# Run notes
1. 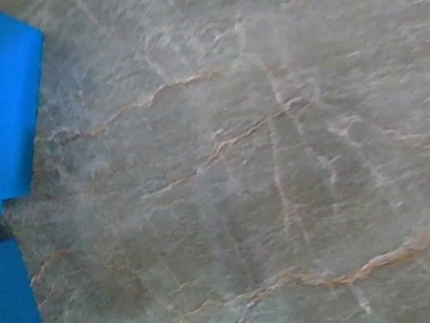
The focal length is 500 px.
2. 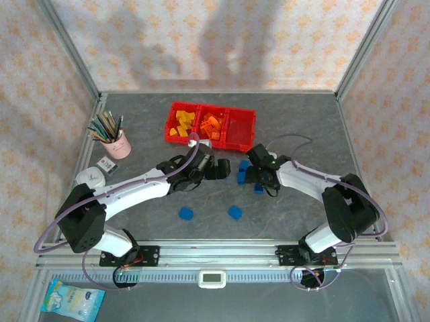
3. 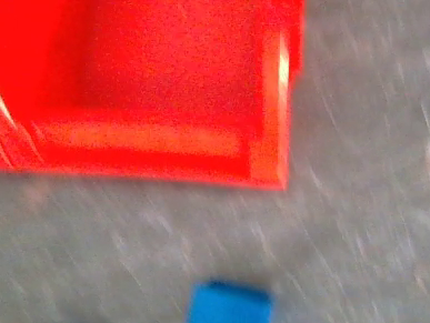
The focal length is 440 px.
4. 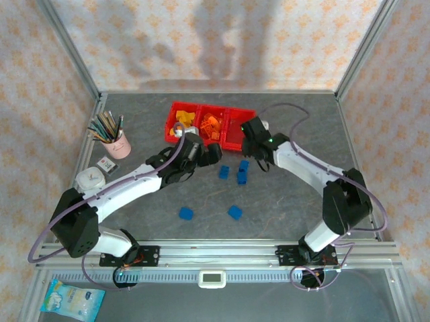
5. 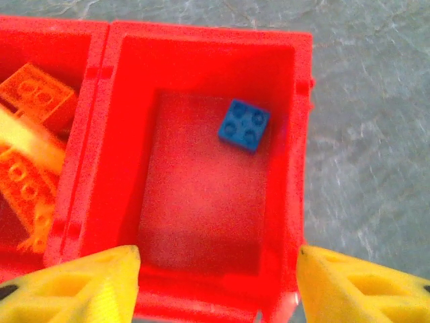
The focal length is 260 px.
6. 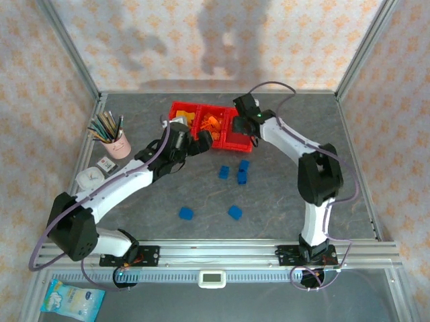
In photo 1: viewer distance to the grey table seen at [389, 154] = 110 mm
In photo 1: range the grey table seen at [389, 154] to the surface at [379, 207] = 12 mm
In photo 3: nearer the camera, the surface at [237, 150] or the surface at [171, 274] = the surface at [237, 150]
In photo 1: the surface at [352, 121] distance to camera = 111 mm
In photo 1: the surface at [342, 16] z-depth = 111 mm
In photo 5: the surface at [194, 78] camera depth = 195 mm
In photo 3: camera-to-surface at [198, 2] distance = 230 mm
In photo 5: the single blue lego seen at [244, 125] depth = 200 mm
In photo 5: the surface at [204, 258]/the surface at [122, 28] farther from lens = the surface at [204, 258]
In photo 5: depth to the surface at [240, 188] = 210 mm
